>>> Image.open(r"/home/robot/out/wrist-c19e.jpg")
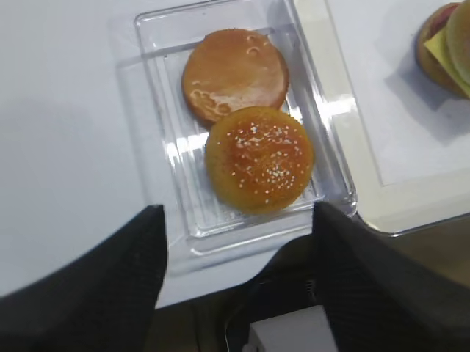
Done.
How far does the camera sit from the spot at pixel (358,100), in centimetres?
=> 34.0 centimeters
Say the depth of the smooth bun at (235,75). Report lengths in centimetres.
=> 32.0 centimeters
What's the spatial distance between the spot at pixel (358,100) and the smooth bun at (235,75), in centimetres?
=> 11.9 centimeters
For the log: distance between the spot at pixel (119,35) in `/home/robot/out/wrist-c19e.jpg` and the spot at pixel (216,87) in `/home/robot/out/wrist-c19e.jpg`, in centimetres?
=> 11.3 centimeters
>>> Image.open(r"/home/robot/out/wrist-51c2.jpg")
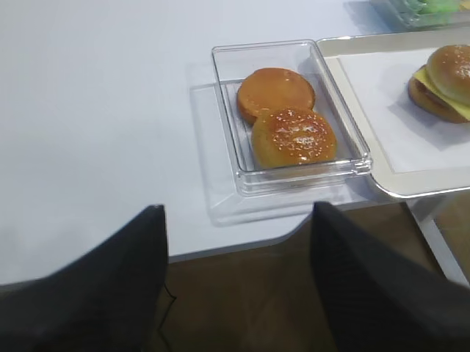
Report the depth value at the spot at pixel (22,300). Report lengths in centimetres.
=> 6.4 centimeters
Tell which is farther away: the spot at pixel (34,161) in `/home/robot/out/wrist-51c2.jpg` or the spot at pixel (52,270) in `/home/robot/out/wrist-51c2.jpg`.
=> the spot at pixel (34,161) in `/home/robot/out/wrist-51c2.jpg`
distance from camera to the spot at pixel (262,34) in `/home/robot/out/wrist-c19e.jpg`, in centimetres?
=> 34.9 centimeters
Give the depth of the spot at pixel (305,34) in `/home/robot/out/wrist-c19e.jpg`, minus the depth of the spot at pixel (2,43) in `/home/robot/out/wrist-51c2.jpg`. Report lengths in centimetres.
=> -15.8 centimeters
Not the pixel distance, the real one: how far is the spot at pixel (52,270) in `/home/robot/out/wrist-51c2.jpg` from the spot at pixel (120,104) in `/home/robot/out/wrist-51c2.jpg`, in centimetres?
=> 21.0 centimeters
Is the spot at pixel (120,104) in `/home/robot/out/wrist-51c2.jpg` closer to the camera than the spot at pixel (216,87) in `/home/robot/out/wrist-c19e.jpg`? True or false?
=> false
